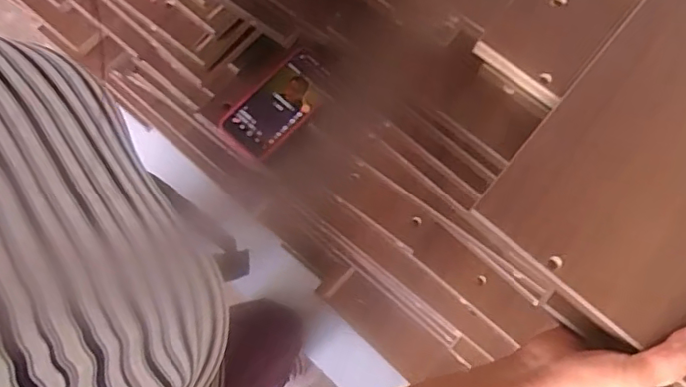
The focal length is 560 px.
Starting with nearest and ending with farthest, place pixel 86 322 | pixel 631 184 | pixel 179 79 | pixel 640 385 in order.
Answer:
1. pixel 86 322
2. pixel 640 385
3. pixel 631 184
4. pixel 179 79

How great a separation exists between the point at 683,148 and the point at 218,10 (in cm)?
50.9

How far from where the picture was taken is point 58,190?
29.5 centimetres

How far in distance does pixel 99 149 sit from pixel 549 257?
1.063 ft

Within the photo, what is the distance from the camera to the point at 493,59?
496 millimetres

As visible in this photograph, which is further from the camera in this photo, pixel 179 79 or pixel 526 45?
pixel 179 79

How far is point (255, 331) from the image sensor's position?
2.552 feet

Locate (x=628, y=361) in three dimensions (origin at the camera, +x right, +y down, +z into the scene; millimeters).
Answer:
(204, 120, 403)

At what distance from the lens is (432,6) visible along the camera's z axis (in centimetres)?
51.7

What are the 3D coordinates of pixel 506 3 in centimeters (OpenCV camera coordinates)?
(14.8, -17.2, 51.1)

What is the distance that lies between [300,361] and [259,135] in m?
0.71

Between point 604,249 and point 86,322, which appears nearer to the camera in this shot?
point 86,322

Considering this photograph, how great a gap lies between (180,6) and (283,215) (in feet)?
0.99

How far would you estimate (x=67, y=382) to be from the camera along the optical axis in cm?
23.7

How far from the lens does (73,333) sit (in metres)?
0.25

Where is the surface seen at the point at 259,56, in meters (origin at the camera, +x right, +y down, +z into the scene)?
(-0.113, -0.186, 0.767)

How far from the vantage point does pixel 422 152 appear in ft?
2.06

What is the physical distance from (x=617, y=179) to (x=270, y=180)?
1.381 ft

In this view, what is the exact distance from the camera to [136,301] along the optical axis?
293mm

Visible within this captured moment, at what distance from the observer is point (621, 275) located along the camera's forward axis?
42.6cm

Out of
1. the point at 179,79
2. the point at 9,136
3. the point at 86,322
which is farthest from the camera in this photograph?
the point at 179,79

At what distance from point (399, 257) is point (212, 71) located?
0.33m

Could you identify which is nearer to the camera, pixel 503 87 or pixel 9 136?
pixel 9 136
